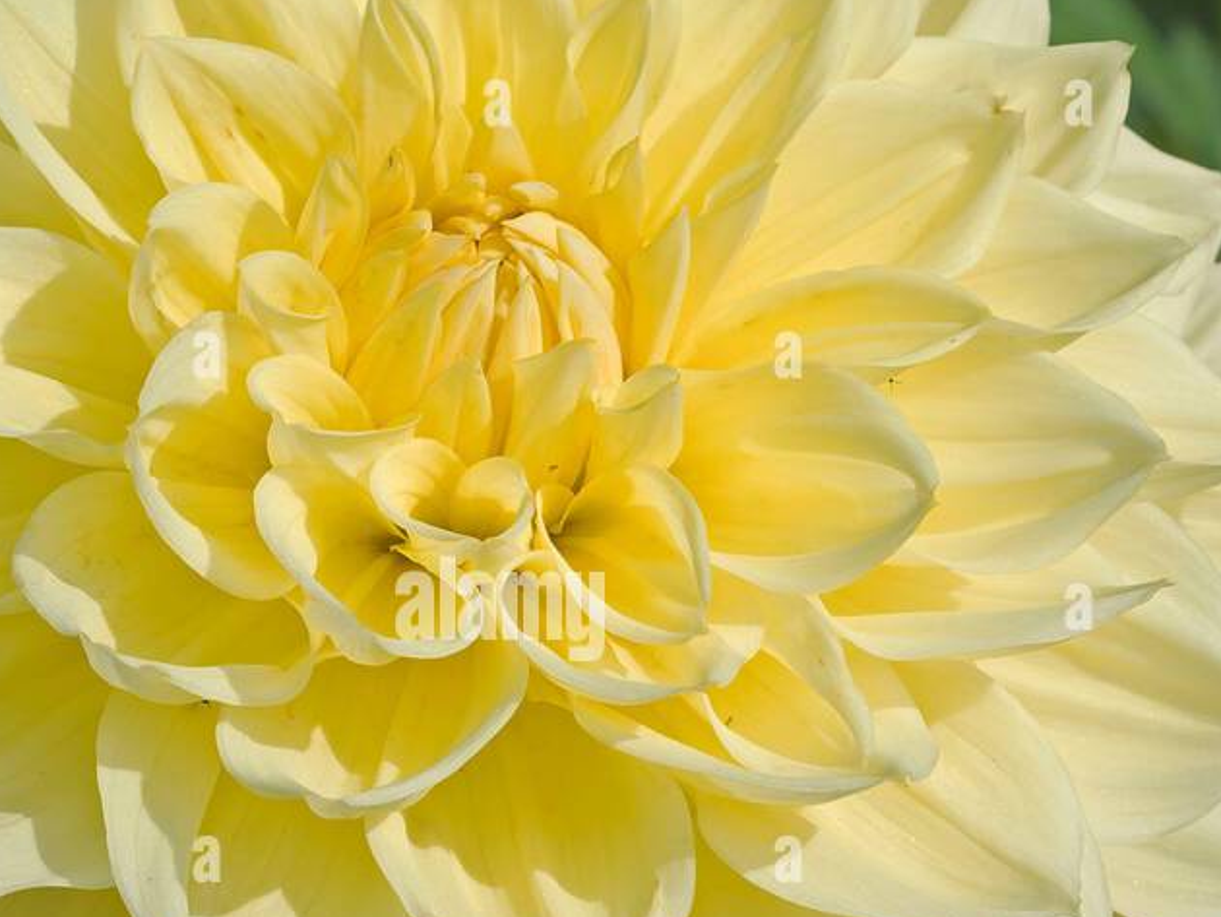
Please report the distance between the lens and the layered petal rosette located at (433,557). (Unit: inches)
17.1

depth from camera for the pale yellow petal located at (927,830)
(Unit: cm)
43.4

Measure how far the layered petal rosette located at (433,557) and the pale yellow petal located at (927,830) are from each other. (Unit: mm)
58

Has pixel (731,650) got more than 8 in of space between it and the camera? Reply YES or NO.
YES

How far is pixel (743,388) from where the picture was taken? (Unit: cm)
44.0

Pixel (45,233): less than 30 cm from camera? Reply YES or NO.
NO

